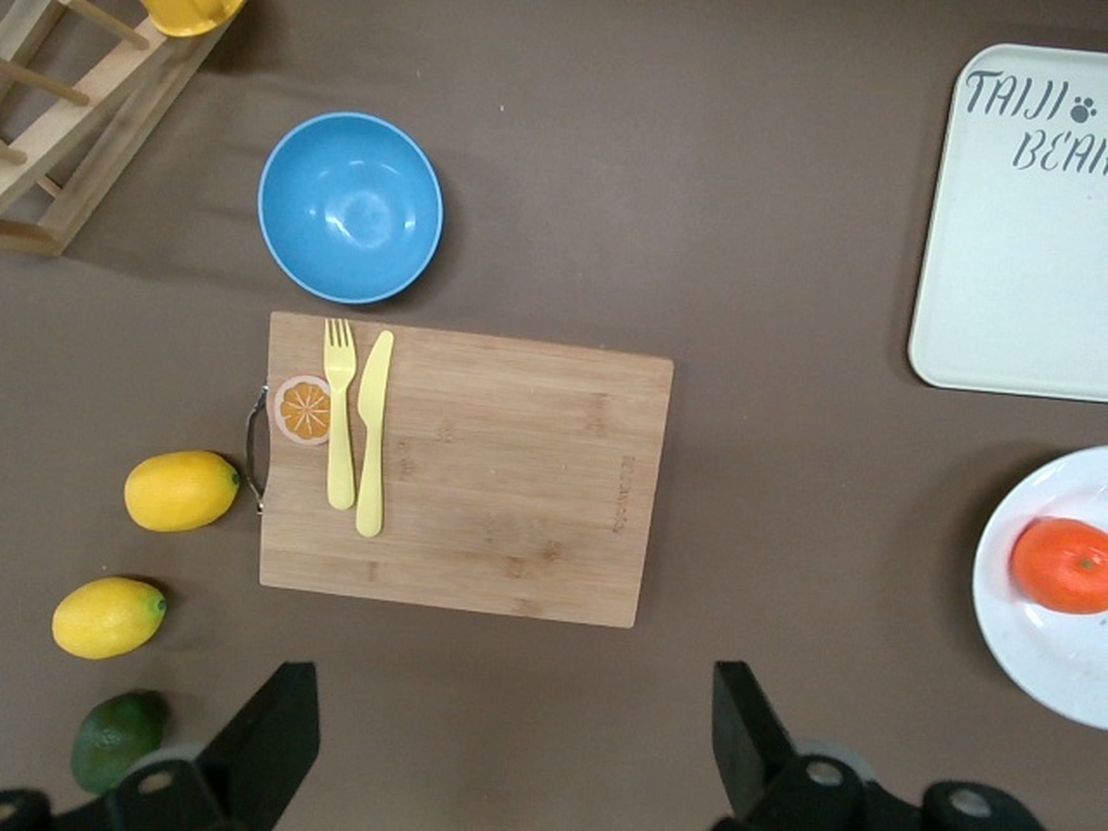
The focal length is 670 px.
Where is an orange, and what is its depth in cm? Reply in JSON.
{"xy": [1062, 568], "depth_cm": 54.4}
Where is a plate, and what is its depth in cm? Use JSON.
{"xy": [1039, 644], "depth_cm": 60.8}
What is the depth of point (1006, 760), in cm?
63.0
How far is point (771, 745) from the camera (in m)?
0.115
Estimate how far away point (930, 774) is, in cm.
63.2
